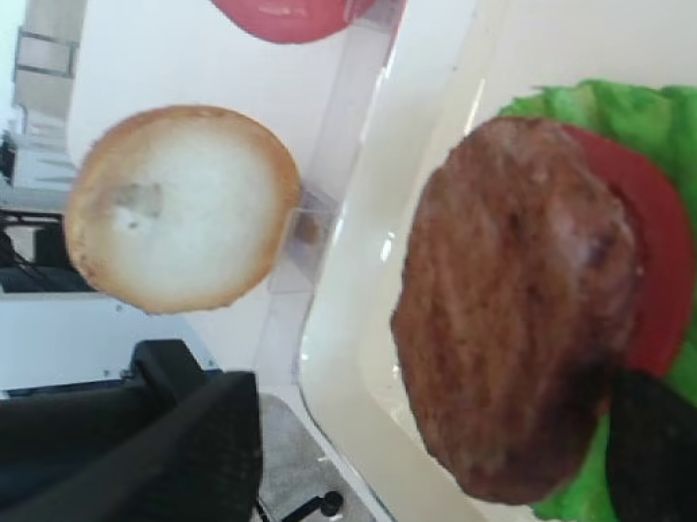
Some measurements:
From the end effector fingertips to the patty at (x=519, y=301) it is 0.027 metres.
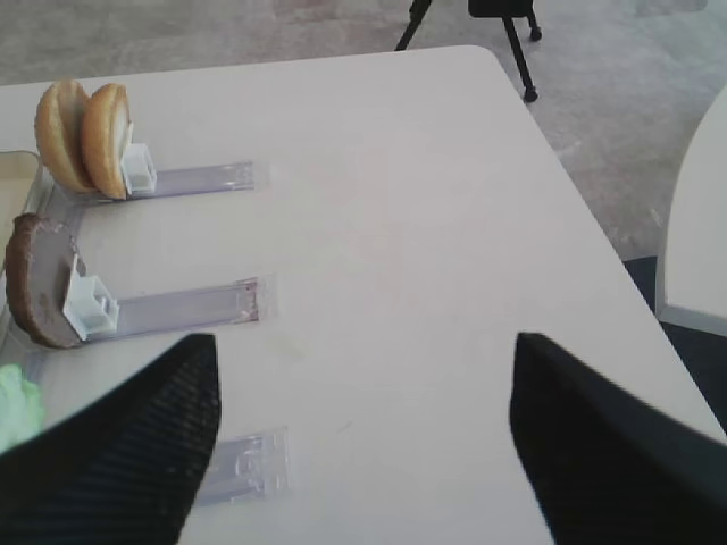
From the end effector fingertips to the patty at (x=34, y=295) it is 0.286 metres.
